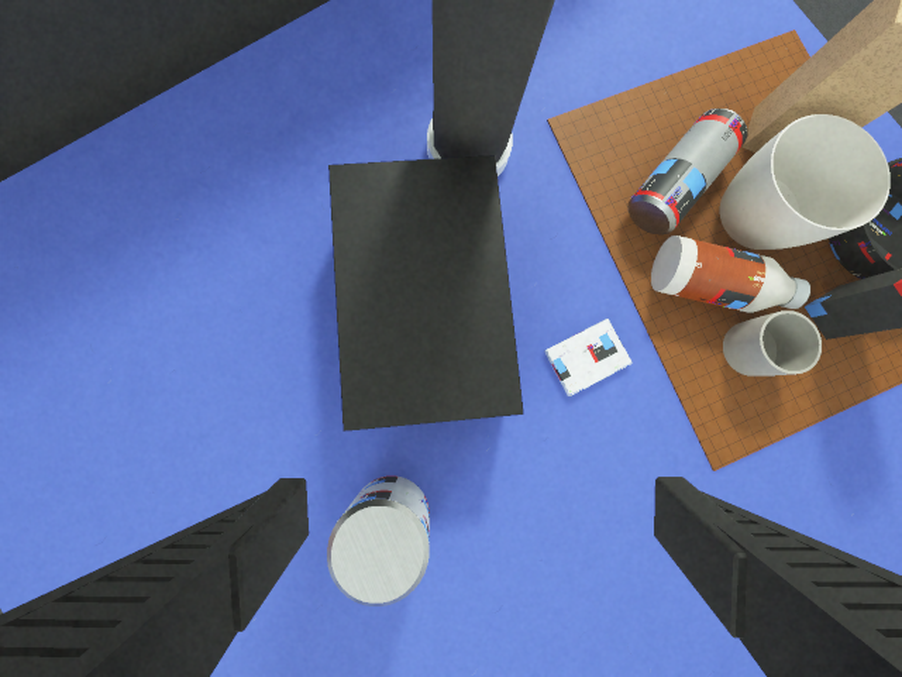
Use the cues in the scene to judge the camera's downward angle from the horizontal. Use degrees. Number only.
82

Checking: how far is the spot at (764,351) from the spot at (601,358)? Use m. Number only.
0.14

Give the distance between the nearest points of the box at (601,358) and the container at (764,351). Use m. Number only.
0.10

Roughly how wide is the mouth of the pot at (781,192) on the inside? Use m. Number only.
0.11

